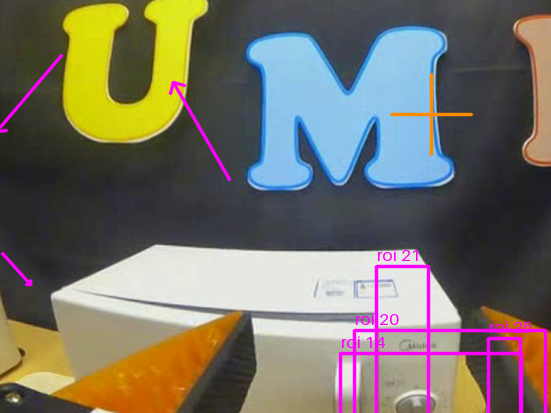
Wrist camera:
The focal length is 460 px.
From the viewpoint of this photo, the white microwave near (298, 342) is 0.361 meters away.
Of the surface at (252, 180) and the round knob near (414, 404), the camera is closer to the round knob near (414, 404).
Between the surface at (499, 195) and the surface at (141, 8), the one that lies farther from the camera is the surface at (141, 8).
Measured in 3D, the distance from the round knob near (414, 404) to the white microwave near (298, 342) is 0.126 meters.
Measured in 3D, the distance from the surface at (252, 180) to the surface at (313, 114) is 0.163 meters.
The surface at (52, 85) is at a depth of 0.823 meters.
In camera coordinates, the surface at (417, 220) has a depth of 0.730 meters.
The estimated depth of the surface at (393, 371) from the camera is 0.362 meters.
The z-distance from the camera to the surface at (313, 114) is 0.745 meters.
